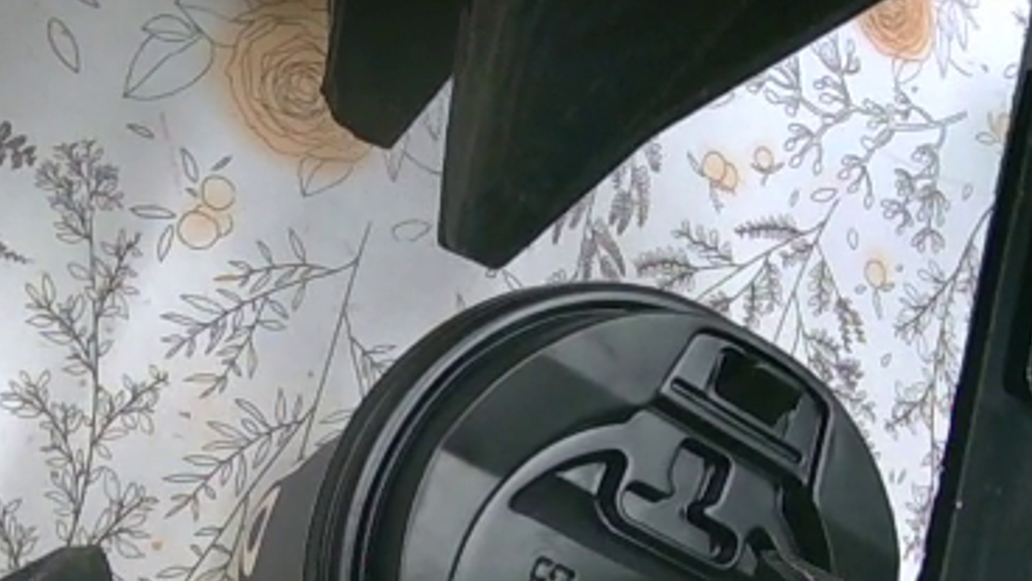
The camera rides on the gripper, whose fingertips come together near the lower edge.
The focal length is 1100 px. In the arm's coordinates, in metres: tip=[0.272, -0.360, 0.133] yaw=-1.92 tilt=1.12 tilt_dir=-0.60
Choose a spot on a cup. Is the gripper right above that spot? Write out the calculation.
Cup: pixel (497, 576)
Spot straight below the gripper: (430, 578)
Gap right in the image ≈ 0.005 m
Gap up in the image ≈ 0.000 m
Image right, in the arm's axes = (cos(yaw), sin(yaw)) = (cos(-1.92), sin(-1.92)) = (-0.342, -0.940)
Image up, in the arm's axes = (-sin(yaw), cos(yaw)) = (0.940, -0.342)
Move = gap right · image right + gap up · image up = 0.005 · (-0.342, -0.940) + 0.000 · (0.940, -0.342) = (-0.002, -0.005) m
Target = tip + move = (0.272, -0.360) + (-0.002, -0.005) = (0.270, -0.365) m
Length of the move = √((-0.002)² + (-0.005)²) = 0.005 m
Lined up (within 0.02 m)? 0.005 < 0.02, so yes
